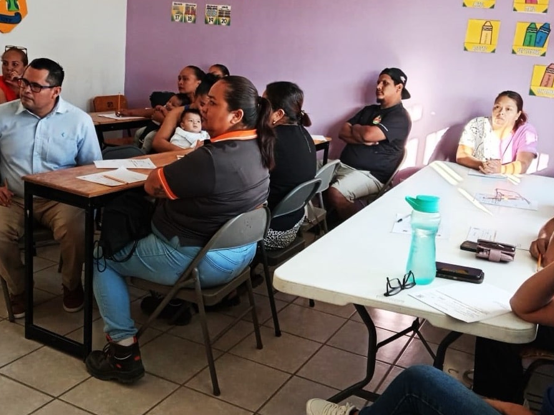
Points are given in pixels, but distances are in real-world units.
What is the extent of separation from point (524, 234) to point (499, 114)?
1.74 m

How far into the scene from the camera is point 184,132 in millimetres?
3928

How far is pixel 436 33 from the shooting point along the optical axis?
4391 millimetres

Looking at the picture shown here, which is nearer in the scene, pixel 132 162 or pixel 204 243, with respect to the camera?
pixel 204 243

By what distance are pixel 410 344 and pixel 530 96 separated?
7.19 feet

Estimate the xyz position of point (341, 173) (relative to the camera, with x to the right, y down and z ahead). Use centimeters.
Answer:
(47, -25, 440)

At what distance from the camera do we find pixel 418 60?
14.7ft

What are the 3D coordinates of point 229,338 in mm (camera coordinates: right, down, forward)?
(-224, 621, 2915)

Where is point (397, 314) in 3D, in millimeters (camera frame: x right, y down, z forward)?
(669, 596, 3399)

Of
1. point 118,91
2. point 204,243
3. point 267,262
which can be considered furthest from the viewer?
point 118,91

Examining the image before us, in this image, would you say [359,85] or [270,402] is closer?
[270,402]

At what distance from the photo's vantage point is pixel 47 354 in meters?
2.63

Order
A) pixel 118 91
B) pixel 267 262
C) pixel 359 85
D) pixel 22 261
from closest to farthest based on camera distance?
pixel 267 262 < pixel 22 261 < pixel 359 85 < pixel 118 91

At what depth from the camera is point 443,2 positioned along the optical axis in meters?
4.32

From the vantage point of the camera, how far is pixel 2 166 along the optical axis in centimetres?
301

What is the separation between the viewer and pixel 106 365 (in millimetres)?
2476

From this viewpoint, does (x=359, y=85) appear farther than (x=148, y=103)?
No

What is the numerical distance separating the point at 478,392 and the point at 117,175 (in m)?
1.75

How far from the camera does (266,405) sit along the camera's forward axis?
2.38 meters

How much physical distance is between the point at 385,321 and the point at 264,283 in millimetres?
757

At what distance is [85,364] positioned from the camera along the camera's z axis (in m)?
2.56

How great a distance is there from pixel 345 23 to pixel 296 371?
2.98 m

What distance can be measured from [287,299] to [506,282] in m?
1.68
